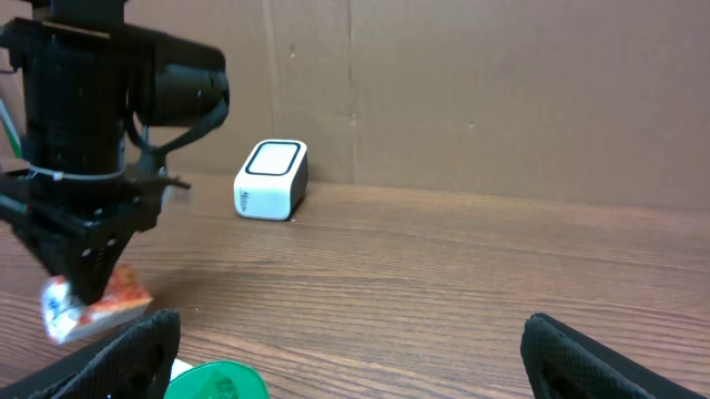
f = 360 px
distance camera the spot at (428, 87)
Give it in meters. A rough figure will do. 0.56 meters.
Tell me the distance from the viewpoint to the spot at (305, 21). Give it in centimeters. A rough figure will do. 57 centimeters.
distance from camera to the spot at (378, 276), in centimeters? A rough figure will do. 41 centimeters.
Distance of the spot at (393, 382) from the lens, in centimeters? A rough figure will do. 29 centimeters.
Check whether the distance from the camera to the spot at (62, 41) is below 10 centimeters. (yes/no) No.
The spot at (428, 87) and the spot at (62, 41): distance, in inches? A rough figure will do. 18 inches.
